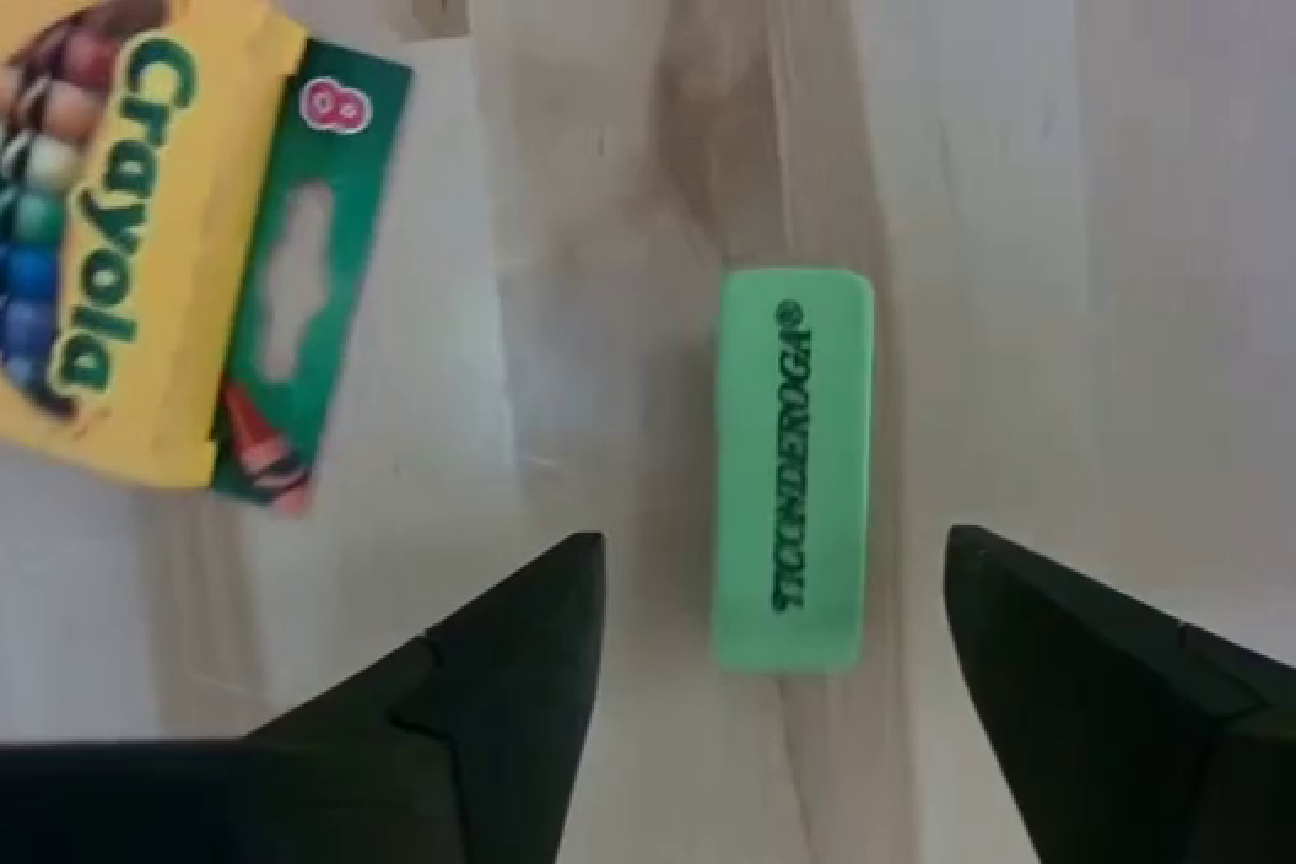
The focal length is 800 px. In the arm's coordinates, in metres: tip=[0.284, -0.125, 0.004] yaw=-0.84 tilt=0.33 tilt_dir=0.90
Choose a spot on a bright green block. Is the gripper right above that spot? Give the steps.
Bright green block: at (791, 467)
Where the gripper would land: (790, 569)
Gap right in the image ≈ 0.000 m
Gap up in the image ≈ 0.015 m
Image right, in the arm's axes = (cos(yaw), sin(yaw)) = (cos(-0.84), sin(-0.84)) = (0.667, -0.745)
Image up, in the arm's axes = (-sin(yaw), cos(yaw)) = (0.745, 0.667)
Move = gap right × image right + gap up × image up = 0.000 × (0.667, -0.745) + 0.015 × (0.745, 0.667) = (0.011, 0.010) m
Target = tip + move = (0.284, -0.125) + (0.011, 0.010) = (0.295, -0.115) m
Length of the move = √(0.011² + 0.010²) = 0.015 m
Lined up (within 0.02 m)? 0.015 < 0.02, so yes
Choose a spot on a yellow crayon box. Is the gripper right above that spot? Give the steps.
Yellow crayon box: at (121, 234)
Where the gripper would land: (790, 569)
Gap right in the image ≈ -0.093 m
Gap up in the image ≈ 0.047 m
Image right, in the arm's axes = (cos(yaw), sin(yaw)) = (cos(-0.84), sin(-0.84)) = (0.667, -0.745)
Image up, in the arm's axes = (-sin(yaw), cos(yaw)) = (0.745, 0.667)
Move = gap right × image right + gap up × image up = -0.093 × (0.667, -0.745) + 0.047 × (0.745, 0.667) = (-0.027, 0.101) m
Target = tip + move = (0.284, -0.125) + (-0.027, 0.101) = (0.257, -0.024) m
Length of the move = √((-0.027)² + 0.101²) = 0.105 m
Lined up (within 0.02 m)? 0.105 ≥ 0.02, so no
